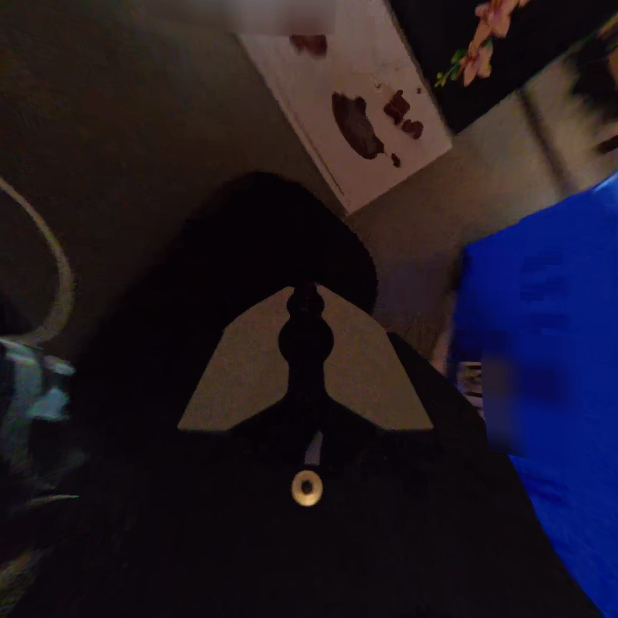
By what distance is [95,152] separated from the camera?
13.3 cm

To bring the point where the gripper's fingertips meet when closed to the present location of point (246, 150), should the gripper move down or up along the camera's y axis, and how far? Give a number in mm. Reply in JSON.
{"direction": "up", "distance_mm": 94}

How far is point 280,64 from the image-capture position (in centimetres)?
18.9

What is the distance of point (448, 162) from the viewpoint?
268 millimetres

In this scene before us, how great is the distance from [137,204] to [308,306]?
10.7 centimetres

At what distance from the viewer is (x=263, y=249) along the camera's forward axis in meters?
0.151

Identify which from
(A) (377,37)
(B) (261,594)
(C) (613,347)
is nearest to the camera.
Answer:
(B) (261,594)

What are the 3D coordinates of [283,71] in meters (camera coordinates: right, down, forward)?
(-0.019, -0.174, 0.190)

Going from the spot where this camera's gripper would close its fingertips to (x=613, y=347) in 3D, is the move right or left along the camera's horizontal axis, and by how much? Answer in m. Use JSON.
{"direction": "right", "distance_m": 0.149}

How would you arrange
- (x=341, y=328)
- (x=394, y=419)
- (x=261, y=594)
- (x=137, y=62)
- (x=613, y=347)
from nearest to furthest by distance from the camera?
(x=261, y=594)
(x=394, y=419)
(x=341, y=328)
(x=613, y=347)
(x=137, y=62)

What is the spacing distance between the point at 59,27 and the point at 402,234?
0.241 m

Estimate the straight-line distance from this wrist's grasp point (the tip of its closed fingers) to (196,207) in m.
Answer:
0.082

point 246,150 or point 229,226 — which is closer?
point 229,226

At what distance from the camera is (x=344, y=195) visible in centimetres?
20.3

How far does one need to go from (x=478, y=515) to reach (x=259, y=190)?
0.544 feet

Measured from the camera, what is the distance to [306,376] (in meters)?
0.147

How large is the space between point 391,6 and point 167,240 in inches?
12.75

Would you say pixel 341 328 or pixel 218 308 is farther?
pixel 218 308

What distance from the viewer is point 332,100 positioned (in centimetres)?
20.8

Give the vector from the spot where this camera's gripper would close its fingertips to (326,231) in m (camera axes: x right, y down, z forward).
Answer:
(0.013, -0.042, 0.032)

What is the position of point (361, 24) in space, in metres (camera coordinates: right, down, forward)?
(0.047, -0.255, 0.233)

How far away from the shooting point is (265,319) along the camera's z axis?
101 millimetres

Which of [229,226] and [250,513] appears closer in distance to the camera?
[250,513]

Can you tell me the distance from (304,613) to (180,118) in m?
0.209

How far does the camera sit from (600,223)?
5.94 inches

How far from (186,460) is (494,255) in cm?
24.6

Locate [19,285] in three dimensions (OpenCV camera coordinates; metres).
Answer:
(-0.129, -0.010, 0.116)
